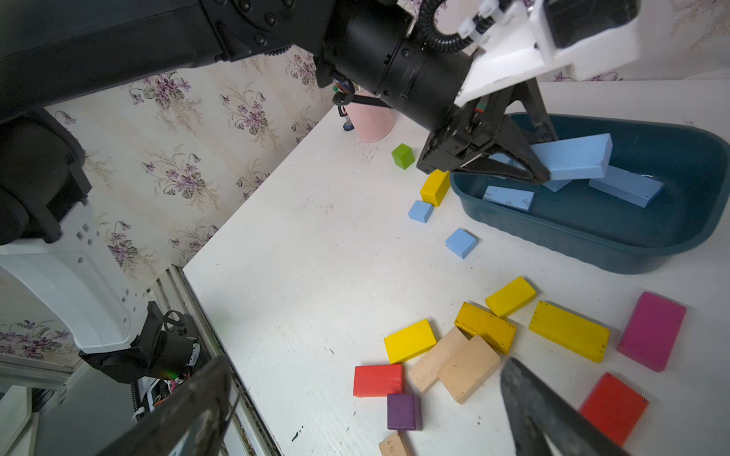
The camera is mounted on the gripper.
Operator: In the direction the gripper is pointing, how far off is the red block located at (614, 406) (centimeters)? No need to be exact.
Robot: About 7 centimeters.
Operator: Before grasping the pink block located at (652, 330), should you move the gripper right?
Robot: yep
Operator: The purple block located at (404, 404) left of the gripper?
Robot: nope
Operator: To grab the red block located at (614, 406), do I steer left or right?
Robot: Hmm, right.
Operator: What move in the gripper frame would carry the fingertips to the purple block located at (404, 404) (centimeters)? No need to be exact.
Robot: Go 4 centimeters right, 18 centimeters down and 10 centimeters forward.
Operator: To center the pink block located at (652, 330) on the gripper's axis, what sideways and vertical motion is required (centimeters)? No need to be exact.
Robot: The alignment correction needed for the pink block located at (652, 330) in gripper coordinates is 26 centimeters right and 10 centimeters down.
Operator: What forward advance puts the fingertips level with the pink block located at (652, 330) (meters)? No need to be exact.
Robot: About 0.11 meters along the axis.
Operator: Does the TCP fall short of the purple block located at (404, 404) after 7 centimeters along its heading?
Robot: yep
